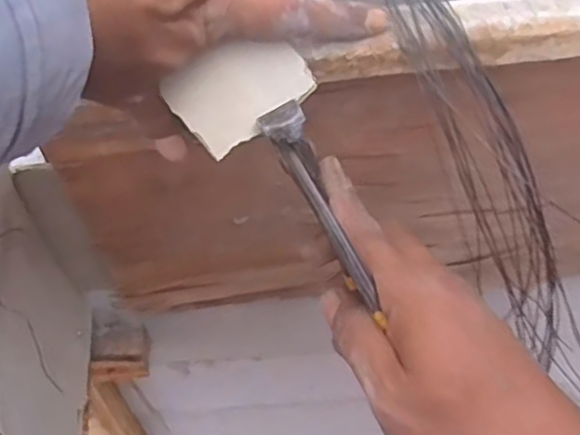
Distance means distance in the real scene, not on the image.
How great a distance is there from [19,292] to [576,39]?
34.2 centimetres

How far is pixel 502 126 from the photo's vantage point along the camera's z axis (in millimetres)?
318

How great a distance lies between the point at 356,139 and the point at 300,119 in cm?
11.5

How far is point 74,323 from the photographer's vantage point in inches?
20.98

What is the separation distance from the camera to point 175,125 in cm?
30.8

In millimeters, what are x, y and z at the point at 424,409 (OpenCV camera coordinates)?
(54, 77, 277)

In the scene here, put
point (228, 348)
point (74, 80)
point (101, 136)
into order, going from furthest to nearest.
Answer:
point (228, 348) → point (101, 136) → point (74, 80)

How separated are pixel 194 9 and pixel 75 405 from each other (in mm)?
365

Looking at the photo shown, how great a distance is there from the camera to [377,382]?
29.1cm

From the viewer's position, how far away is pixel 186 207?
45.0cm

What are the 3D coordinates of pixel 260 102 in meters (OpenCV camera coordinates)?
(-0.014, -0.054, 0.306)

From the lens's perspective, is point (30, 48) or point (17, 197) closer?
point (30, 48)

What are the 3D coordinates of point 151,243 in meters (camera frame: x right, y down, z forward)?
(-0.102, 0.019, 0.478)

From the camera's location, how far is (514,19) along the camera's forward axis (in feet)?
1.051

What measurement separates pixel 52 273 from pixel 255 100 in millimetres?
263

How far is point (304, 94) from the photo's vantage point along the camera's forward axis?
1.019 ft

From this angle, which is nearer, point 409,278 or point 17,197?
point 409,278

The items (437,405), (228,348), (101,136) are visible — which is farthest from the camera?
(228,348)

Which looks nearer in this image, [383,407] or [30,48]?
[30,48]

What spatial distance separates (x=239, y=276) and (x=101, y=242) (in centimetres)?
11.4

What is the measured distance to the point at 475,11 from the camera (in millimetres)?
325

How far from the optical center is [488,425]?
26.9 cm

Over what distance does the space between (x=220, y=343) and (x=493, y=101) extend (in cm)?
48.5
